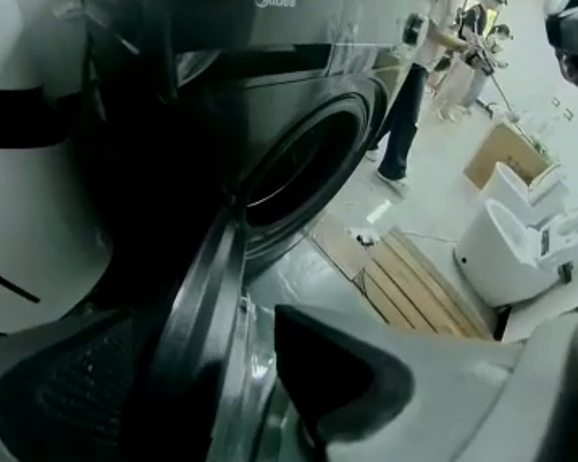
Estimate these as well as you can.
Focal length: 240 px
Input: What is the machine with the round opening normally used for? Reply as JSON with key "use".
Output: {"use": "washing or drying laundry"}
Input: Which is farther from the spot the photo was taken from, point <312, 249> or the dark front-loader at <263, 46>? Reply in plain English.
Output: When point <312, 249> and the dark front-loader at <263, 46> are compared by camera distance, the farther is point <312, 249>.
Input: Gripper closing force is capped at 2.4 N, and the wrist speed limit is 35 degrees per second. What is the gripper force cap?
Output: 2.4 N
Input: Estimate the distance between the camera and point <28, 7>. Reply in plain English.
Output: Point <28, 7> sits 9.4 centimeters from the camera.
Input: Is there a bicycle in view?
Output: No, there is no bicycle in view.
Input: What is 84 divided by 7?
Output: It is 12.
Input: Given 20 centimeters, is point <29, 249> nearer the camera than that? (yes/no)
Output: No.
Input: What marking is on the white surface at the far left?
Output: It has a short, slanted black line near the bottom.
